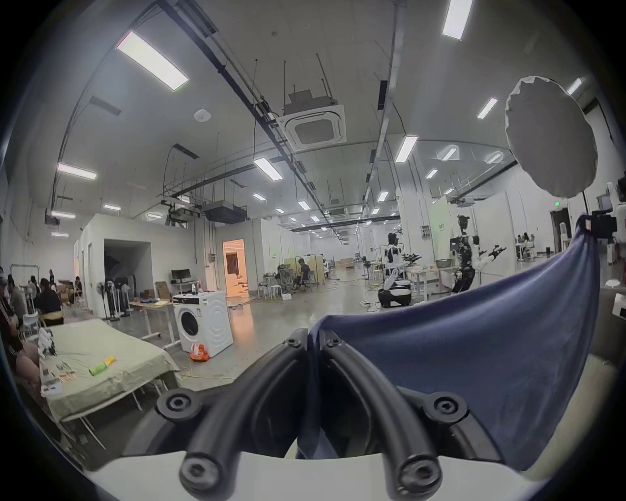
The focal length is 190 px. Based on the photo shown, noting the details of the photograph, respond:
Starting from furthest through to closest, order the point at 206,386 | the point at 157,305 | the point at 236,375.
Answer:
the point at 157,305 > the point at 236,375 > the point at 206,386

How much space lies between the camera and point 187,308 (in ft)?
6.51

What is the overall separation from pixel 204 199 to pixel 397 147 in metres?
8.03

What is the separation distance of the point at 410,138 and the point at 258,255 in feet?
20.91

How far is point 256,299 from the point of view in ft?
20.23

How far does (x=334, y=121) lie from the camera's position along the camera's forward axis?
8.130 feet

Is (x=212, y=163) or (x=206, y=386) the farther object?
(x=212, y=163)

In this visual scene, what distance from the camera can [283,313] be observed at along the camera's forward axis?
4.21 meters

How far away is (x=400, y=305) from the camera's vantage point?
3.54 meters

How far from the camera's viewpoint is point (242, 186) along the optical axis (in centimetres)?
804.8

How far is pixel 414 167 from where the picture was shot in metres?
5.43

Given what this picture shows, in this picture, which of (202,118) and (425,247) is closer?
(202,118)

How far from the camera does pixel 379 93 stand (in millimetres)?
3553

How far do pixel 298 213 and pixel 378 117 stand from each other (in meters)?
5.55

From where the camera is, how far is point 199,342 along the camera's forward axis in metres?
1.94

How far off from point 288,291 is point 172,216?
543.1cm

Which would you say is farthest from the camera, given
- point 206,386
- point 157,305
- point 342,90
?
point 342,90

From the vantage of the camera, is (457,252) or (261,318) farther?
(261,318)

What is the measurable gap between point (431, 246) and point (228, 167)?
7.87m

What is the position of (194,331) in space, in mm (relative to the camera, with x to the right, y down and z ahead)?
(-1583, 1065, 1995)

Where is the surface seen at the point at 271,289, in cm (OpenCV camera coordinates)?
(-147.4, 136.4, 643.3)

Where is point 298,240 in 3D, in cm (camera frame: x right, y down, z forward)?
(-67.8, -47.9, 843.4)

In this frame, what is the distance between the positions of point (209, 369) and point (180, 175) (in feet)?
25.04
